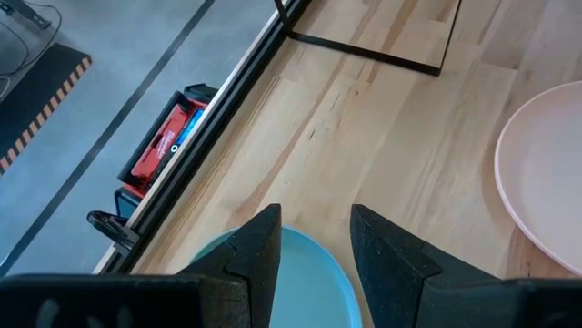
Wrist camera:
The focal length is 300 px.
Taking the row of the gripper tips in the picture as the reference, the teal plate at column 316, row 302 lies below it.
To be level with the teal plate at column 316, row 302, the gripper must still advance 4.5 inches.
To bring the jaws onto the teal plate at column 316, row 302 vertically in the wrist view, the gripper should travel 6.0 inches down.
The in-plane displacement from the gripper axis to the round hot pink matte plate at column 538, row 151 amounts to 8.6 inches right and 1.0 inches down.
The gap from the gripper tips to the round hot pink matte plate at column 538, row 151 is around 10.9 inches.
